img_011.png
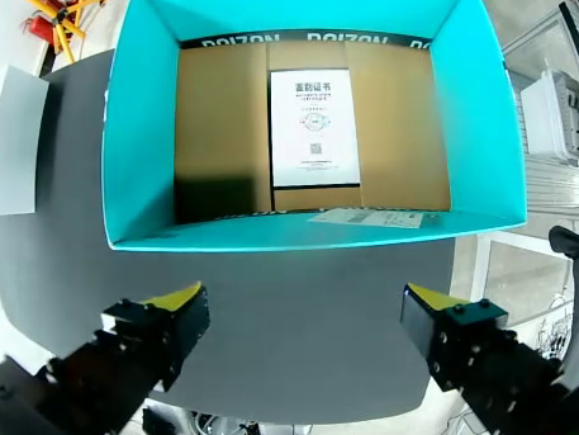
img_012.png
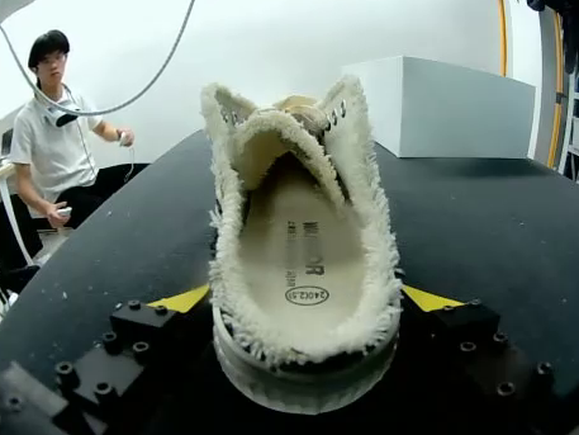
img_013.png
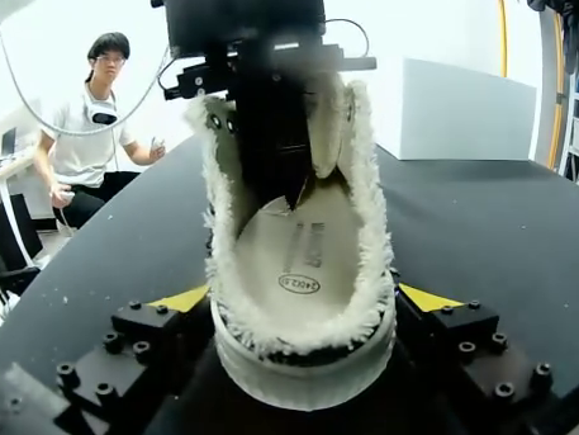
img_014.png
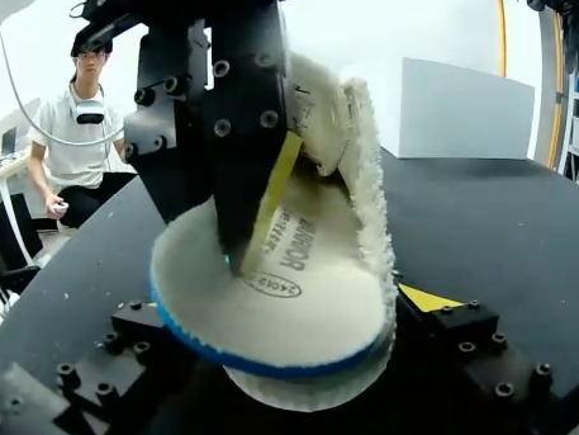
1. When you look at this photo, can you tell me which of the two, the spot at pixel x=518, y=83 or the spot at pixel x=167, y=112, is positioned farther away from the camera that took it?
The spot at pixel x=518, y=83
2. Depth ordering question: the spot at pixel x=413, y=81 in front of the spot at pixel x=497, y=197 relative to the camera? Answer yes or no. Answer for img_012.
No
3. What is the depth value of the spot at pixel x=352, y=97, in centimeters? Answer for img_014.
11.6 centimetres
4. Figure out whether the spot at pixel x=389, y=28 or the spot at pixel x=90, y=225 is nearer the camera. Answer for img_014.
The spot at pixel x=90, y=225
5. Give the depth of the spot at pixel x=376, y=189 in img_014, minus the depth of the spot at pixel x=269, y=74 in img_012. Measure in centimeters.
-113.7 centimetres
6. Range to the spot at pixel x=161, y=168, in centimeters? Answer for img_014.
7.5 centimetres
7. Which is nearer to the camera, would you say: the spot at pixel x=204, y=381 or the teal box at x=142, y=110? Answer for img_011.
The teal box at x=142, y=110
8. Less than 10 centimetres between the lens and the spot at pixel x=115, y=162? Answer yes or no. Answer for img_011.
No
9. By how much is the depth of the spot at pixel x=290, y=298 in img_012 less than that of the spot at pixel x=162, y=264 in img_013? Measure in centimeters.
6.4 centimetres
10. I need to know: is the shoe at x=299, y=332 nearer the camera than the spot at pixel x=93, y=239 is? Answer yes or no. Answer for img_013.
Yes
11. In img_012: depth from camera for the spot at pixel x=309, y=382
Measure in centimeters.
6.7 centimetres
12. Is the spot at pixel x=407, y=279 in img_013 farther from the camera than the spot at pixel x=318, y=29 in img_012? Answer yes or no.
No
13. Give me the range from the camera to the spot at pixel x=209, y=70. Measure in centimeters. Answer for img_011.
33.5 centimetres
